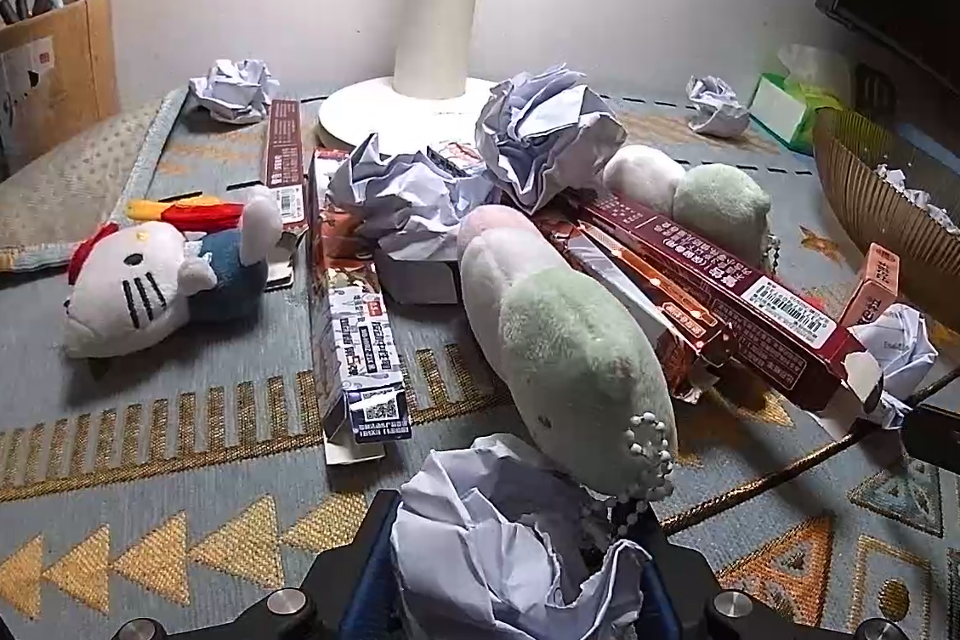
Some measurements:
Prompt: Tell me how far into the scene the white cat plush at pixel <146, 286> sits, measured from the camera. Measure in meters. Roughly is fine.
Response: The depth is 0.14 m.

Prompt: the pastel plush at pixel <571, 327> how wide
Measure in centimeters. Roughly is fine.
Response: I'd say 3 cm.

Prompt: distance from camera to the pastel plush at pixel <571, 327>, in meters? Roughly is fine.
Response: It's roughly 0.10 m from the lens.

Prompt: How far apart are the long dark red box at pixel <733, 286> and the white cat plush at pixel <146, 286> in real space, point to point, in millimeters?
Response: That's roughly 190 mm.

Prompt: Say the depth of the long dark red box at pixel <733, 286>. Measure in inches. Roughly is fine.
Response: It's about 6 in away.

